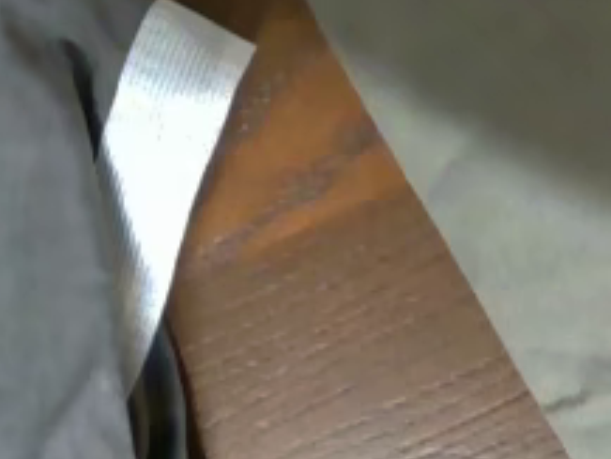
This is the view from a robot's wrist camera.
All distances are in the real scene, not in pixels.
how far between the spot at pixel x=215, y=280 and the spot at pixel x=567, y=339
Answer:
3.0 in
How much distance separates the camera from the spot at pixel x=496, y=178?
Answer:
7.4 in
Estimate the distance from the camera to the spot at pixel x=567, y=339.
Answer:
7.3 in
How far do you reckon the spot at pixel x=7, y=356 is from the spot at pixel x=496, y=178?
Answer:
4.8 in
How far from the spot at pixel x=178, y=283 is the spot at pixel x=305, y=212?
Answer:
1.4 in
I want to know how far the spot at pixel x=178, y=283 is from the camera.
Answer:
8.4 in
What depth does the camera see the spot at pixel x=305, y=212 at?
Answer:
8.1 in
